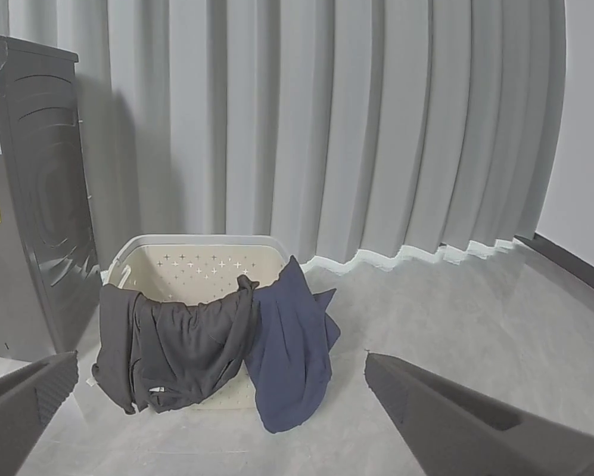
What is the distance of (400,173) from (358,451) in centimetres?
101.4

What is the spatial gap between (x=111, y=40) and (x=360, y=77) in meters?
0.92

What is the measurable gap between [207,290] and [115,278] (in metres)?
0.28

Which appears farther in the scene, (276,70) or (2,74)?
(276,70)

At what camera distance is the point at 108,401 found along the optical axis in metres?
0.64

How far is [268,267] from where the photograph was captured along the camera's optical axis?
790 mm

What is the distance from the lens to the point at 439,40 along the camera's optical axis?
3.628ft

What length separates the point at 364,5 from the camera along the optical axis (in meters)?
0.94

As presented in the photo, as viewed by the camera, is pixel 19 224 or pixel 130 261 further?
pixel 130 261

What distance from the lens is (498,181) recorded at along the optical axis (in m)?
1.46

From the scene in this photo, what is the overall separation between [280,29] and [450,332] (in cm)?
119.6

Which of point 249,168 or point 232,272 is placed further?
point 249,168

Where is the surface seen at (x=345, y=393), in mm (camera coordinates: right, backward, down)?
(139, -796, 405)

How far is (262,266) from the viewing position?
2.628 feet

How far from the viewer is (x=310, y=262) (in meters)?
1.37

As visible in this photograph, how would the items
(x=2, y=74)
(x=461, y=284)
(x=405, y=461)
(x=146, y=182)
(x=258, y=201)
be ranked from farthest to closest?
1. (x=461, y=284)
2. (x=258, y=201)
3. (x=146, y=182)
4. (x=405, y=461)
5. (x=2, y=74)

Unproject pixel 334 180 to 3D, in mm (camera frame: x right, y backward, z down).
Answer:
(154, -1246, -226)

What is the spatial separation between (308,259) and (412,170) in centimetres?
56.9

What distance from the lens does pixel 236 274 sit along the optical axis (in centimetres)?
80.5

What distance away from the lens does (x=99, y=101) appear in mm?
860

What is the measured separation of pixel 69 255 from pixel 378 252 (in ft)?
4.07

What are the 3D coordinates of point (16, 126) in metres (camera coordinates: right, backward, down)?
(-0.559, -0.433, -0.219)

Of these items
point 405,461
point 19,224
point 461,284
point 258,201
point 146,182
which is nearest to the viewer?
point 19,224
